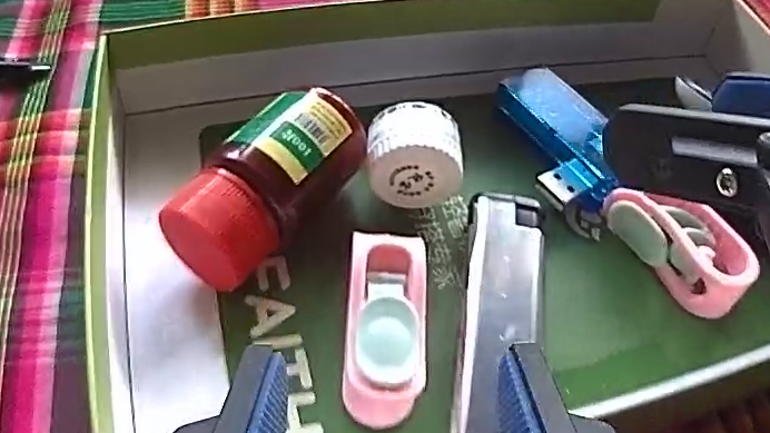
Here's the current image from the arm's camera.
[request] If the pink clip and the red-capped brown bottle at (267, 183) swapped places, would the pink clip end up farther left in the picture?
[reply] Yes
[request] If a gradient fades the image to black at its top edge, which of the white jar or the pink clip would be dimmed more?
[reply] The white jar
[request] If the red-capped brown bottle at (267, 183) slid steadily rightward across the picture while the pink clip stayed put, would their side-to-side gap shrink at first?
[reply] Yes
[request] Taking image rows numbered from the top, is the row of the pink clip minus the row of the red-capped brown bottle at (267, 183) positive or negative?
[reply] Positive
